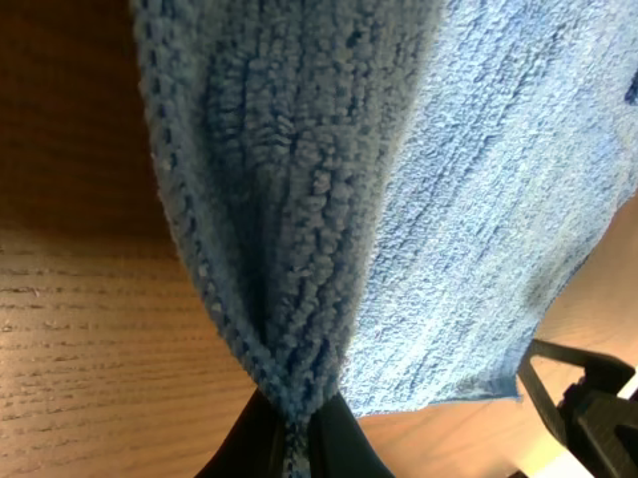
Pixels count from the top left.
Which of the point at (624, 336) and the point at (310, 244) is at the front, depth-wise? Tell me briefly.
Going with the point at (310, 244).
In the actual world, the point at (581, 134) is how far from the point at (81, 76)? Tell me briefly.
The distance is about 18.8 cm.
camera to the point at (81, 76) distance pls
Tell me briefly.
About 6.8 cm from the camera.
